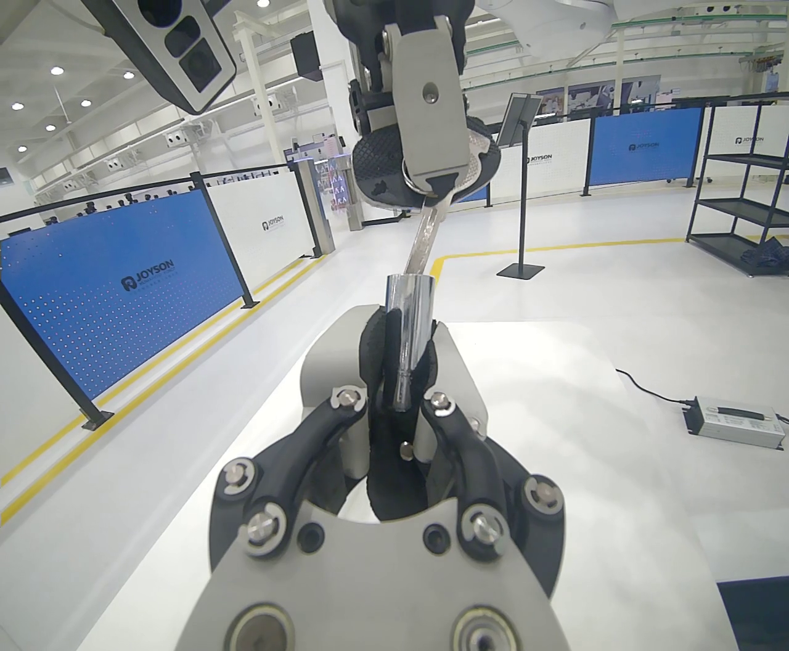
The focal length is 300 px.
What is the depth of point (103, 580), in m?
0.866
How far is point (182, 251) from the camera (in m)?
2.199
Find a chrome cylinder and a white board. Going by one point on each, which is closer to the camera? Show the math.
Chrome cylinder: at (409, 292), depth ≈ 10.5 cm
White board: at (261, 213), depth ≈ 301.8 cm
Depths: 10.5 < 301.8
Closer: chrome cylinder
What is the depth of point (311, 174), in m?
3.742
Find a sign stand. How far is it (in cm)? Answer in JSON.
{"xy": [521, 109], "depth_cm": 187.2}
